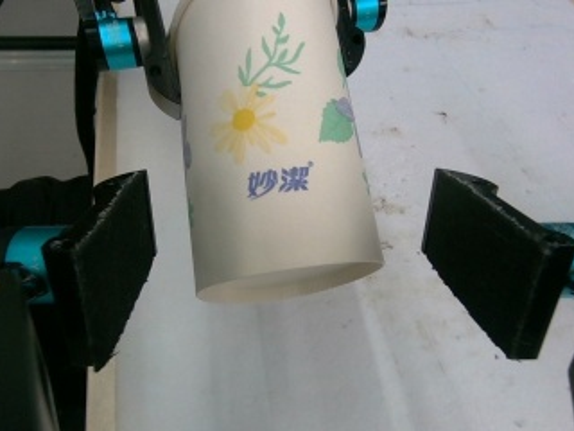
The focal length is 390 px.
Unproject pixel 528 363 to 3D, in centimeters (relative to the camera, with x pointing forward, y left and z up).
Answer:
(21.8, -12.9, -8.0)

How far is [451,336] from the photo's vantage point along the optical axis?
0.725 feet

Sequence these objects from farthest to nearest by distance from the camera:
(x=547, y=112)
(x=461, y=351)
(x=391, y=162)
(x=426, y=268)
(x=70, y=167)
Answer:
(x=70, y=167) → (x=547, y=112) → (x=391, y=162) → (x=426, y=268) → (x=461, y=351)

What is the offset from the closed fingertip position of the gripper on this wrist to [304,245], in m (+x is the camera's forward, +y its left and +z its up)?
(-0.031, -0.003, 0.000)

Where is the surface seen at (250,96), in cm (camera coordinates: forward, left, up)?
(9.0, 0.9, 2.8)

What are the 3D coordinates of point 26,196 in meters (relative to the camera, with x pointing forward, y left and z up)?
(0.339, 0.239, 0.017)

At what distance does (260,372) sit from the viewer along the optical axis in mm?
196

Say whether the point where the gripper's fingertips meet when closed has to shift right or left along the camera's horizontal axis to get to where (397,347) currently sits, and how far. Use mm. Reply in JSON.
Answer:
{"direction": "right", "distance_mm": 58}

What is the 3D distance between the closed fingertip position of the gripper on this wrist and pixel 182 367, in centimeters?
11.9

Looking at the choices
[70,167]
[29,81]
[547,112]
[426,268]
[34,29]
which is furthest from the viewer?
[34,29]

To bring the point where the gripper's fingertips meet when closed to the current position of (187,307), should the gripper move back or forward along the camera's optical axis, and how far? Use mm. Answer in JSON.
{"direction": "forward", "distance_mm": 97}

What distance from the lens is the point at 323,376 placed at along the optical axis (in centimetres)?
20.0

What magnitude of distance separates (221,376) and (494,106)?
0.31 m

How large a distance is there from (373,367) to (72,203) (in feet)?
0.95

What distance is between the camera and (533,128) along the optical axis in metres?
0.33

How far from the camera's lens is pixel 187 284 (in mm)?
217

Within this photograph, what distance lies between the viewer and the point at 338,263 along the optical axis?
84mm

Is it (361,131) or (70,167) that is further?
(70,167)

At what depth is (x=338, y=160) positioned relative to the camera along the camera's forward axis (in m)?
0.09

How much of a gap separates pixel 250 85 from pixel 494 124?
30.1 centimetres

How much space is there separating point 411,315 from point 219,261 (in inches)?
6.67

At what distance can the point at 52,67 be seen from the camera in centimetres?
122.6

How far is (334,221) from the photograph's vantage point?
8.5 centimetres

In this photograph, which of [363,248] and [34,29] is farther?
[34,29]

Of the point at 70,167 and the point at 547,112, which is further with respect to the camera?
the point at 70,167

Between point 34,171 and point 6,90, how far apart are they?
368 millimetres

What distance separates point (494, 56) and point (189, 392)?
39.8 centimetres
